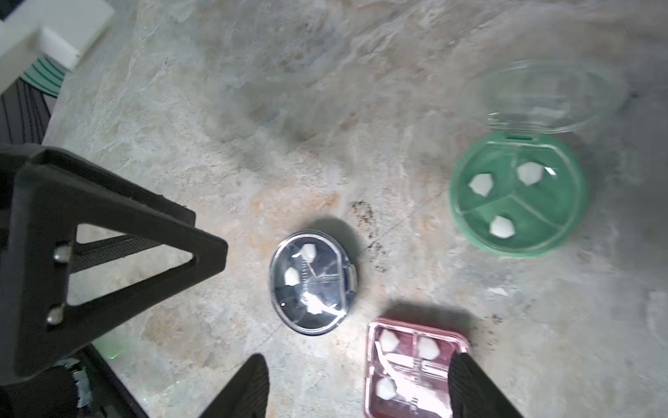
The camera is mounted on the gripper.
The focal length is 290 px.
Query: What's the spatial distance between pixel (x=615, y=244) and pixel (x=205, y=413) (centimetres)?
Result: 22.2 cm
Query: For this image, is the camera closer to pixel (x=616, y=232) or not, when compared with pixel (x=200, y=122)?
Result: Yes
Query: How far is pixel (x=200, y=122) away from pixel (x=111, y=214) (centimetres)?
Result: 22.2 cm
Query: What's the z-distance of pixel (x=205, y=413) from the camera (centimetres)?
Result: 7.3 cm
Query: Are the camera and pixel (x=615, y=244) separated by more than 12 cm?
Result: Yes
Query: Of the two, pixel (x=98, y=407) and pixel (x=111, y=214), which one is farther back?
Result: Pixel (x=98, y=407)
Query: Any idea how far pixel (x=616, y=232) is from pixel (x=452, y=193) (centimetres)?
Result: 9.6 cm
